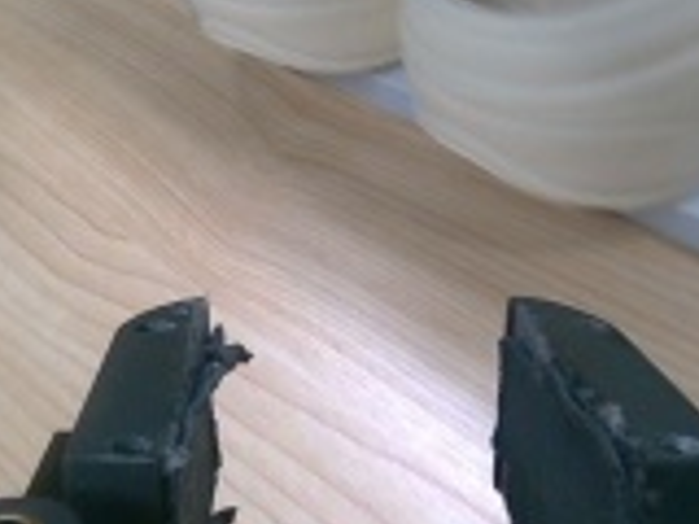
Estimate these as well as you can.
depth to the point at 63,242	286 millimetres.
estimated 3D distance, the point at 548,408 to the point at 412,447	128 millimetres.
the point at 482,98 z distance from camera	204 millimetres.
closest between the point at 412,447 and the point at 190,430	The point at 190,430.
